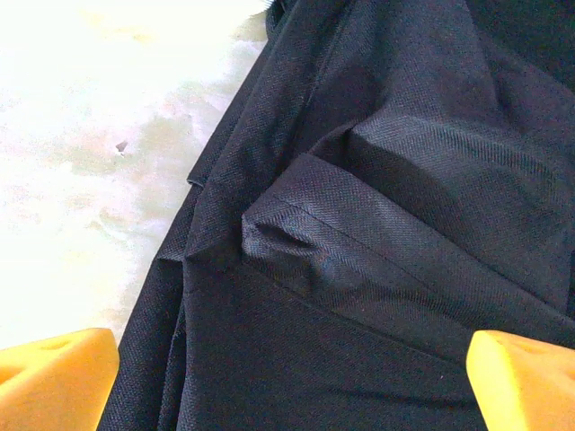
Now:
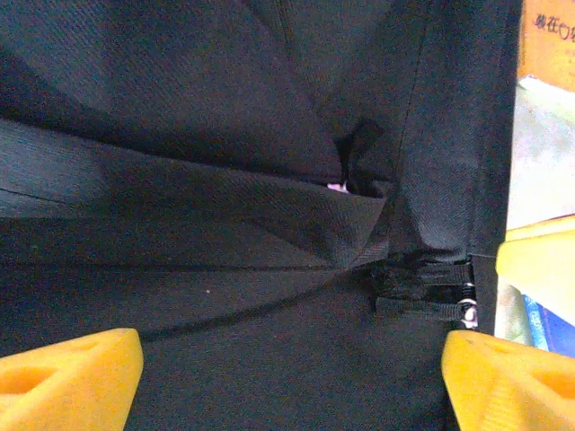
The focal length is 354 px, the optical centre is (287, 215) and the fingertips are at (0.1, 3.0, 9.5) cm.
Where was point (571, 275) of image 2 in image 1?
out of view
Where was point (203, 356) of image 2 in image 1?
[437, 426]
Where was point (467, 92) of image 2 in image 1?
out of view
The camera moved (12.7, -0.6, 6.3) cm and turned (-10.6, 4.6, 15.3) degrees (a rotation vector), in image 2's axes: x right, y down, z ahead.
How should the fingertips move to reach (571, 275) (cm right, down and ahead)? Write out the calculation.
In image 1: out of view, so can't triangulate
Estimated depth: about 12.4 cm
Right of the camera: about 10.1 cm
Down from the camera: about 2.1 cm
From the fingertips = (right, down, depth) - fingertips = (10.1, 2.1, 12.4) - (0.1, 3.0, 9.5) = (10.0, -0.9, 2.9) cm
Between the fingers? no
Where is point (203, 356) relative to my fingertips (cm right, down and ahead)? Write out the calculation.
In image 1: (437, 426)
Lens distortion: small
With the camera's turn undone = (437, 426) rotated by (10.6, -4.6, -15.3) degrees = (431, 304)
Shift in x = 431 - 203 = 228 px
Pixels from centre = 431 - 287 = 144 px
Depth = (focal length * move right - pixels from centre * move ahead) / shift = (354 * 12.7 - 144 * 6.3) / 228 = (4495.8 - 907.2) / 228 = 3588.6 / 228 = 15.7 cm
Right of the camera = (x - centre x) * depth / focal length = (203 - 287) * 15.7 / 354 = -3.7 cm
Down from the camera = (y - centre y) * depth / focal length = (356 - 215) * 15.7 / 354 = 6.3 cm
From the fingertips = (right, down, depth) - fingertips = (-3.7, 6.3, 15.7) - (0.1, 3.0, 9.5) = (-3.8, 3.3, 6.2) cm
Between the fingers? no
